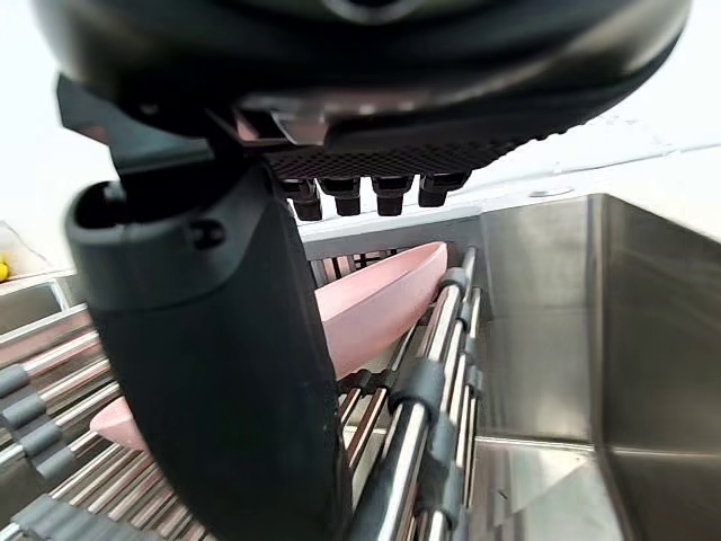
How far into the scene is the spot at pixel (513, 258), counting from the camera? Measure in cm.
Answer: 24.0 cm
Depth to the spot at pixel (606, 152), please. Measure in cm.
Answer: 32.9 cm
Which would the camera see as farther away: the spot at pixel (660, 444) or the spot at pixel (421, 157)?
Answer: The spot at pixel (660, 444)
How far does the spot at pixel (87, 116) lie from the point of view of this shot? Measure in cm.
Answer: 5.2 cm
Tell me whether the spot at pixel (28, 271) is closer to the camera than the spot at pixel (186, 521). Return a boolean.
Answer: False
